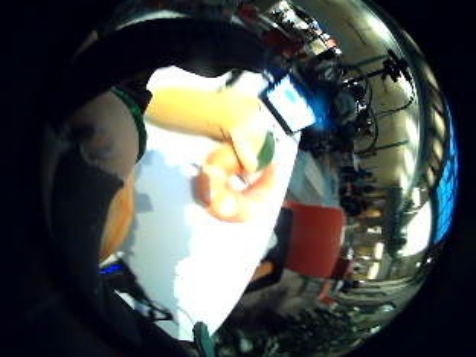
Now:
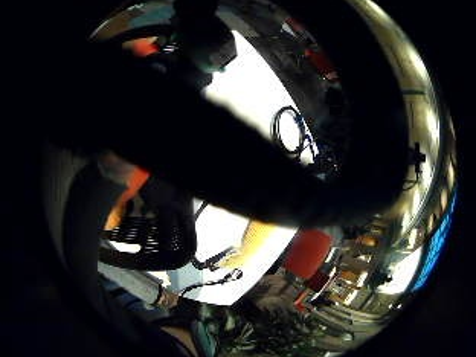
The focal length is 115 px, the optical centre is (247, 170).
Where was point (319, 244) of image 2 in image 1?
[328, 230]
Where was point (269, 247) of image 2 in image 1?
[222, 250]
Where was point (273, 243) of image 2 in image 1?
[231, 239]
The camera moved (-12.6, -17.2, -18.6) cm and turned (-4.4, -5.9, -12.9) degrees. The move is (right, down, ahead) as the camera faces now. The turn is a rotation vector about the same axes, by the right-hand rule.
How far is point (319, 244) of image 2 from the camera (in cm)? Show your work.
In image 1: (328, 230)
Lens distortion: too large to triangulate
Depth by eye ≈ 64.4 cm
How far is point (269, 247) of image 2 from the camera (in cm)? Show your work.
In image 1: (222, 250)
Lens distortion: too large to triangulate
Depth by eye ≈ 35.8 cm
